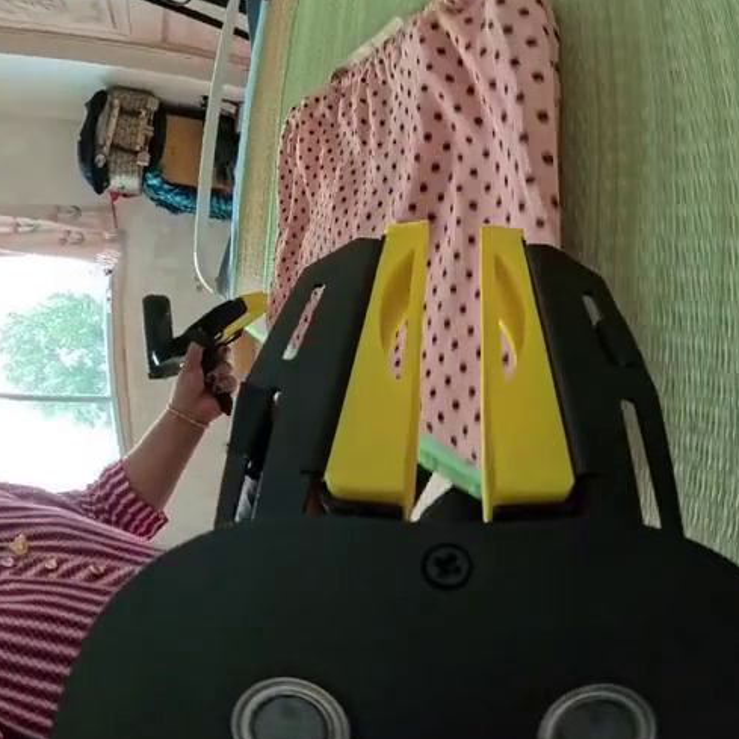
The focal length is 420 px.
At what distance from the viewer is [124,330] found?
2.798m

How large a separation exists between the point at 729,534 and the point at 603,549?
0.181m

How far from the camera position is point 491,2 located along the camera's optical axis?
0.183 metres

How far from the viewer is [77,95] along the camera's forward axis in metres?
1.864

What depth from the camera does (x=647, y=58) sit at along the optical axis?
147 mm

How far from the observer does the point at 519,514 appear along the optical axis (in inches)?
2.65

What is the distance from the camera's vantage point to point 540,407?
0.074 m

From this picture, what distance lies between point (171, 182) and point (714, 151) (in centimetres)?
257.4

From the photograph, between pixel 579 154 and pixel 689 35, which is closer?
pixel 689 35

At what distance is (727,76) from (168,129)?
2.629 meters

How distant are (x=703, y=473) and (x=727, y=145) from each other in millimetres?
158

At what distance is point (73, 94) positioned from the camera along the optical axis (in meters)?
1.845

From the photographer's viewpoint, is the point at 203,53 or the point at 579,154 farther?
the point at 203,53

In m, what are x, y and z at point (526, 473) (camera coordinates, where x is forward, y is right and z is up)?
(0.067, 0.025, -0.018)

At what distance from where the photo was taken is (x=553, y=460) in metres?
0.068

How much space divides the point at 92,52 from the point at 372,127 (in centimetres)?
210.6

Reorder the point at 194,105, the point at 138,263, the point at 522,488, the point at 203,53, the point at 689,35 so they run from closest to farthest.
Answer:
the point at 522,488 < the point at 689,35 < the point at 203,53 < the point at 194,105 < the point at 138,263

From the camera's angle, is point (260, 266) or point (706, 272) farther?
point (260, 266)

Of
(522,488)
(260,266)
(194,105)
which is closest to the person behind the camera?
(522,488)

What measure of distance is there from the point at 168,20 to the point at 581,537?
2.033m

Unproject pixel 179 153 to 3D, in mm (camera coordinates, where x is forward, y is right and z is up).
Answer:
(2110, -1146, 1147)

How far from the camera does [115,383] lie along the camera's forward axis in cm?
286.8

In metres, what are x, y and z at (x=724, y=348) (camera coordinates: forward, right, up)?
(0.149, 0.158, -0.001)
